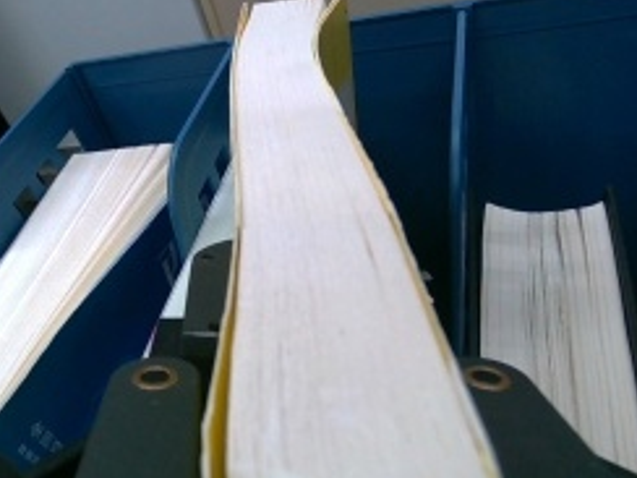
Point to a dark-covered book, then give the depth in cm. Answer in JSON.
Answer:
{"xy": [552, 317], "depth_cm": 18.2}

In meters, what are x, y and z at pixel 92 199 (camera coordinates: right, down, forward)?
(-0.089, -0.016, 0.214)

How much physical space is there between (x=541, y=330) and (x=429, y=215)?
0.097m

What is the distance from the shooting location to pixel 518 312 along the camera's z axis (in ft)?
0.606

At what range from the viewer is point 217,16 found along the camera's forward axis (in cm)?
137.9

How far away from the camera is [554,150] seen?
0.230 meters

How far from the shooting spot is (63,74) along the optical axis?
0.238 metres

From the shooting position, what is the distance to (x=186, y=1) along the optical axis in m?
1.356

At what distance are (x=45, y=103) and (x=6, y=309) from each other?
0.308ft

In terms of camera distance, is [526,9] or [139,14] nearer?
[526,9]

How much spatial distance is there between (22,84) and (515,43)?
1.694 metres

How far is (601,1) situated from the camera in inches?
7.54

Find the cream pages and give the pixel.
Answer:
(311, 262)

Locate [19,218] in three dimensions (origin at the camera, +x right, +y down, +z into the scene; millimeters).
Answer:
(-118, -8, 211)

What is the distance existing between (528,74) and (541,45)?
0.010 meters

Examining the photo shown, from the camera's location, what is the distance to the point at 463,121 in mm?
159

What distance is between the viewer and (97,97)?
0.823ft

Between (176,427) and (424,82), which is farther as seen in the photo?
(424,82)

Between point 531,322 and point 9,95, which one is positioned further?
point 9,95
